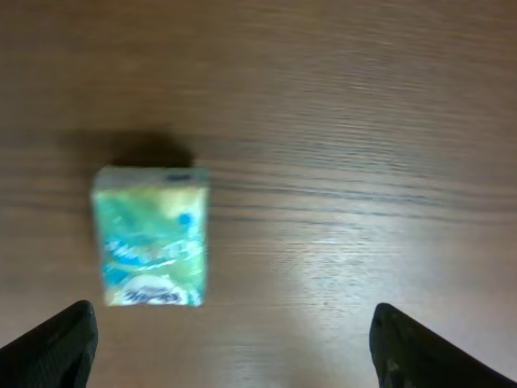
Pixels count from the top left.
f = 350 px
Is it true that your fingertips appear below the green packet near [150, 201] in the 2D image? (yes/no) Yes
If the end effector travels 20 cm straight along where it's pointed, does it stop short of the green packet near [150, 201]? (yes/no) No
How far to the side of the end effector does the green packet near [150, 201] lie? 0.036 m to the left
